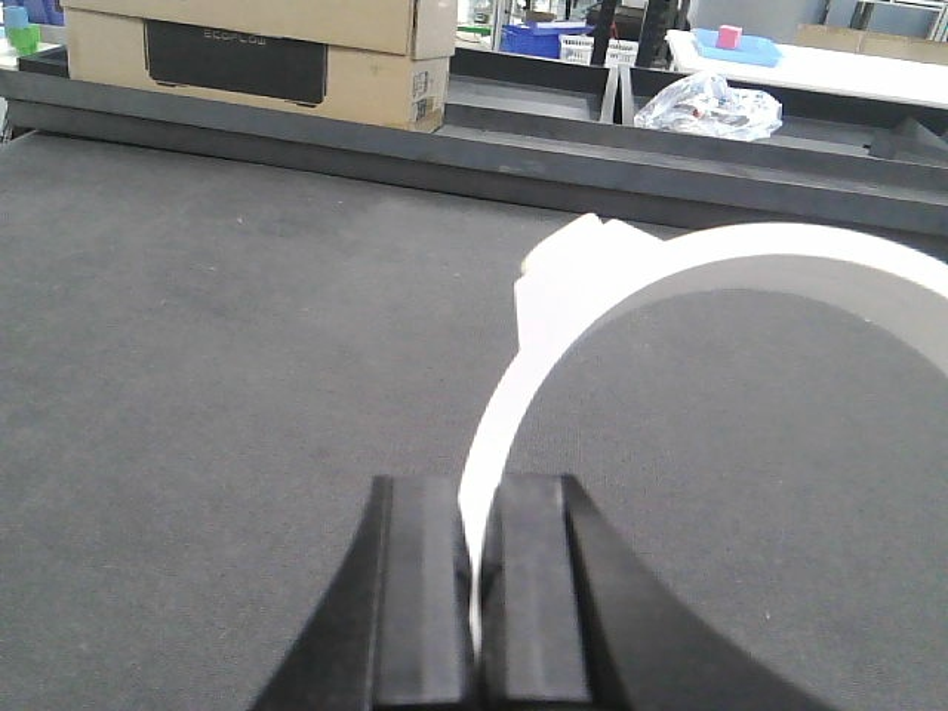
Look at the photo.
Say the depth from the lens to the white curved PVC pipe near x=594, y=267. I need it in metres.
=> I'd estimate 0.147 metres.
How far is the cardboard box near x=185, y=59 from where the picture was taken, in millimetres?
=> The camera is 982 millimetres from the cardboard box near x=185, y=59.
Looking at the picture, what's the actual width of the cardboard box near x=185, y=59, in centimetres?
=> Roughly 8.9 centimetres.
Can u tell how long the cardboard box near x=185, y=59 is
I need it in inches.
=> It's 20.0 inches long.
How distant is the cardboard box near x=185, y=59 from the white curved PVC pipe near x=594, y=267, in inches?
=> They're about 39.1 inches apart.
